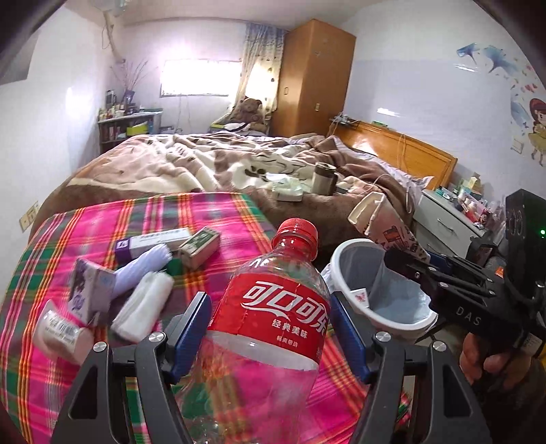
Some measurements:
**I want the one farther from the camera, the plaid-covered worktop at (212,219) or the empty cola bottle at (273,314). Answer in a sentence.**
The plaid-covered worktop is further away.

**Not the pixel distance, the real one: how far is the empty cola bottle at (273,314) from the white bin at (379,283)? In cm, please. Tell me briefly.**
Around 45.3 cm.

**Please tell me the depth of the white bin at (379,283) as seen from the camera. In cm, please. Tell me briefly.**
45.2 cm.

**nearer the camera? the surface at (249,398) or the surface at (395,191)
Answer in a sentence.**
The nearer one is the surface at (249,398).

